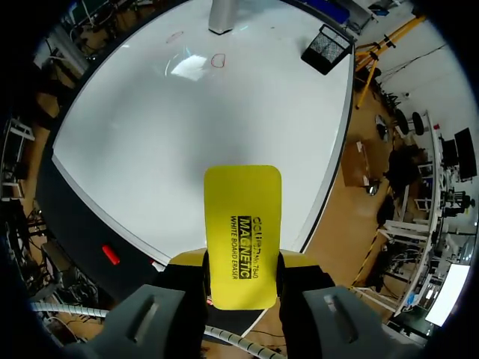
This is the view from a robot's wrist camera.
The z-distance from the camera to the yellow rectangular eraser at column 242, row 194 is 9.2 cm.
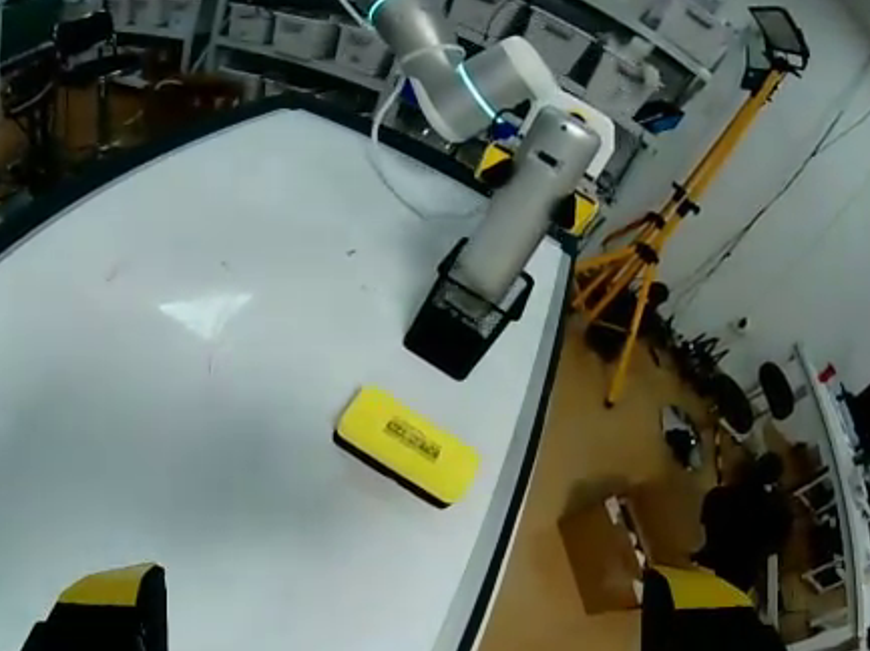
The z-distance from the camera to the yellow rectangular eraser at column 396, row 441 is 31.8 cm.
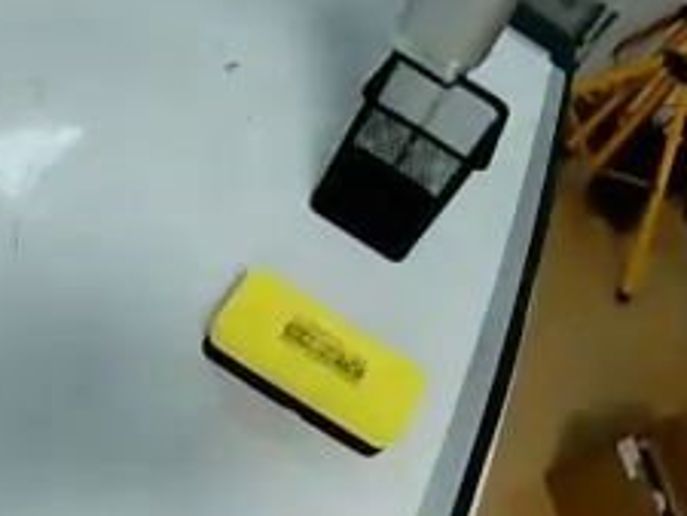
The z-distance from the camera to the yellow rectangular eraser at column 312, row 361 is 31.7 cm.
